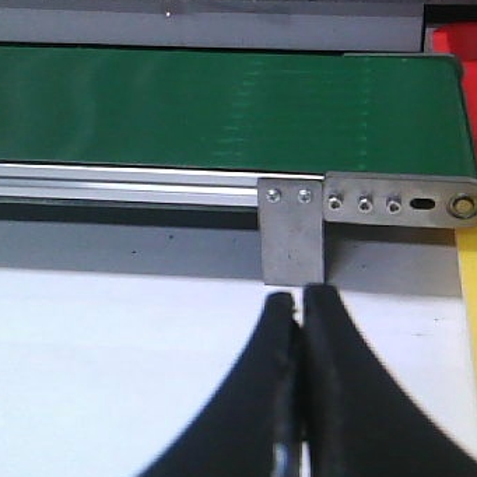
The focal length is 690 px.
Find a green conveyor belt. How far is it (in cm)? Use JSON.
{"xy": [174, 108], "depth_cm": 40.4}
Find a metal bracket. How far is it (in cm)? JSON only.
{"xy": [291, 220], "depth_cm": 35.0}
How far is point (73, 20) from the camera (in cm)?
65.5
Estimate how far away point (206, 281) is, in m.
0.38
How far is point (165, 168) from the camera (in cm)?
34.9
